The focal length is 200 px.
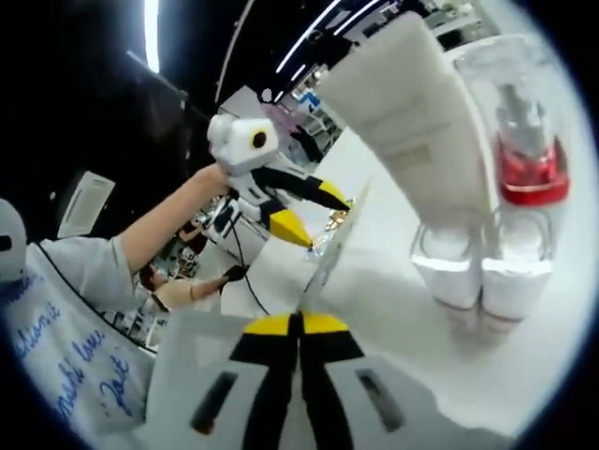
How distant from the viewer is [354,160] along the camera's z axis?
1.554 feet

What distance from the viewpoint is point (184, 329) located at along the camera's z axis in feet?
0.715

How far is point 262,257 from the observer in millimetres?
542

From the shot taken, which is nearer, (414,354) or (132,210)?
(414,354)

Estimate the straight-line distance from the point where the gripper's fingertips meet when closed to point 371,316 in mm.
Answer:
96

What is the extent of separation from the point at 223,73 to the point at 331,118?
7.729 ft

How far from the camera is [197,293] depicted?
1.183 meters

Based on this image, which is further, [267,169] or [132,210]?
[132,210]

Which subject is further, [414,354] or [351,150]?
[351,150]

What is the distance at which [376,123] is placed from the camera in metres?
0.069

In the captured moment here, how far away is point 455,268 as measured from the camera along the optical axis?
0.171 ft

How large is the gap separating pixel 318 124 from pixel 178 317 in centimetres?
350.9

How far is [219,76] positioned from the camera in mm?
2902

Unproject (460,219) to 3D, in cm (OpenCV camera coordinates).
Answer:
(6.7, -0.2, 6.0)

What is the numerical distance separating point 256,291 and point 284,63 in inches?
225.03

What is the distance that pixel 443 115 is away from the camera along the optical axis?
0.150 feet

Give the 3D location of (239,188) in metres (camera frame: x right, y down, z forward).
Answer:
(-0.071, -0.042, 0.229)

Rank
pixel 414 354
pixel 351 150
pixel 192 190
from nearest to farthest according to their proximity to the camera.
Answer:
pixel 414 354 < pixel 192 190 < pixel 351 150

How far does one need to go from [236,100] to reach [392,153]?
5038mm

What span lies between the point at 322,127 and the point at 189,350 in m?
3.535

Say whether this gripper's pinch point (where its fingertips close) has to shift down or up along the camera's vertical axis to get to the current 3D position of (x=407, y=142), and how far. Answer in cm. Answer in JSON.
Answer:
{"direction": "up", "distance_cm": 8.8}

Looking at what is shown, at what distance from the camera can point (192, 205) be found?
0.300 m

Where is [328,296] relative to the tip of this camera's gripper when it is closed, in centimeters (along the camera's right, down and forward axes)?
(3.1, 4.3, 12.4)

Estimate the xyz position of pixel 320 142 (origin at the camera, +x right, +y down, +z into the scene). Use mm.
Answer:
(422, -1501, 3438)

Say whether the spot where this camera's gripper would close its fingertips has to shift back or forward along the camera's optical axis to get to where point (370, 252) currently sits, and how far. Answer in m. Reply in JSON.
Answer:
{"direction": "forward", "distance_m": 0.118}

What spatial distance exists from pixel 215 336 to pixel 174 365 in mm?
90

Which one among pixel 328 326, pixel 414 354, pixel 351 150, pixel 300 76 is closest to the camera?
pixel 328 326
